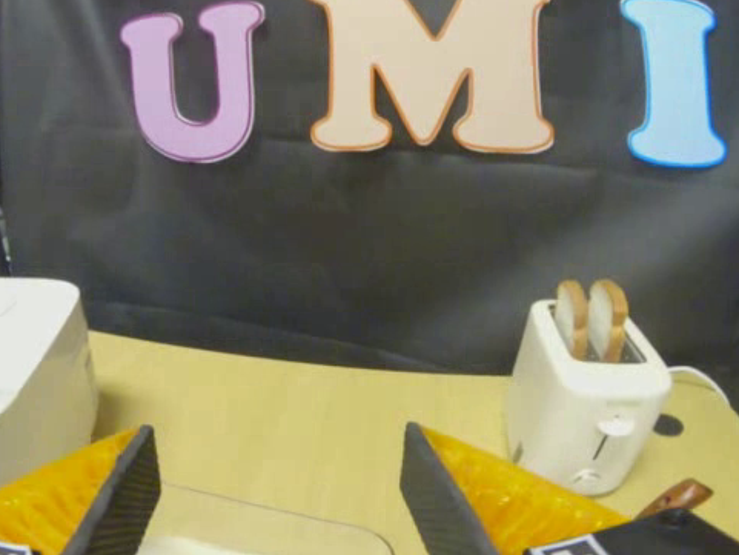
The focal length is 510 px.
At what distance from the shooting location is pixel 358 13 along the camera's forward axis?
66.8 centimetres

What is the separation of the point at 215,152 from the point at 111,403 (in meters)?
0.49

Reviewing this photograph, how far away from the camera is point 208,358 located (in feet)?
2.31

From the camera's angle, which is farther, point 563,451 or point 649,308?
point 649,308

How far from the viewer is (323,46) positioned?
0.69 metres

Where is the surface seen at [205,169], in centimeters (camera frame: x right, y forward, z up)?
(-27.9, 79.1, 20.9)

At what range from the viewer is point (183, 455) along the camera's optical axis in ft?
1.62

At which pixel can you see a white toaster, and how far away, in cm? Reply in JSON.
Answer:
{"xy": [589, 405], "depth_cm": 41.1}

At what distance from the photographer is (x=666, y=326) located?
0.75 m

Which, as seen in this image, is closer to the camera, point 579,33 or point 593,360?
point 593,360

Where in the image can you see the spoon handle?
(676, 497)

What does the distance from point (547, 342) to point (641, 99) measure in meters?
0.49

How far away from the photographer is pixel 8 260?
81.7 cm

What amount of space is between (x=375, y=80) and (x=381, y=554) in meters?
0.70

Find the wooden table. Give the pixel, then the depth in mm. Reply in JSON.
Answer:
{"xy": [288, 426], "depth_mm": 574}

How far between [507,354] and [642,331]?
0.25 meters

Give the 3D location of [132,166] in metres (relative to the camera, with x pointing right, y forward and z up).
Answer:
(-0.425, 0.796, 0.225)

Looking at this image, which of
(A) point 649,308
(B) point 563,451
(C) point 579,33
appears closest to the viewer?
(B) point 563,451

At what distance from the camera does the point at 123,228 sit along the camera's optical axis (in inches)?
32.90

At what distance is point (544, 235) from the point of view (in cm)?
75.9
